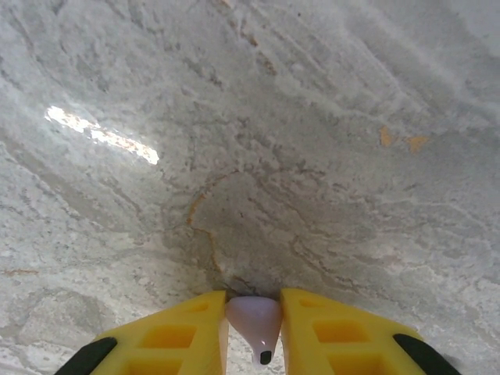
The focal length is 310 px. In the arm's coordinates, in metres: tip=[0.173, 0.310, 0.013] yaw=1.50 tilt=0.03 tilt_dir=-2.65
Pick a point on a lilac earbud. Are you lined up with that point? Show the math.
Lilac earbud: pixel (254, 316)
Spot straight below the gripper: (254, 303)
Offset right in the image ~ 0.000 m
Offset up in the image ~ 0.004 m
Image right, in the arm's axes = (cos(yaw), sin(yaw)) = (cos(1.50), sin(1.50)) = (0.071, 0.997)
Image up, in the arm's axes = (-sin(yaw), cos(yaw)) = (-0.997, 0.071)
Move = offset right * image right + offset up * image up = 0.000 * (0.071, 0.997) + 0.004 * (-0.997, 0.071) = (-0.004, 0.000) m
New position = tip + move = (0.173, 0.310) + (-0.004, 0.000) = (0.169, 0.310) m
Distance to move = sqrt((-0.004)**2 + 0.000**2) = 0.004 m
Lined up (within 0.02 m)? 0.004 < 0.02, so yes
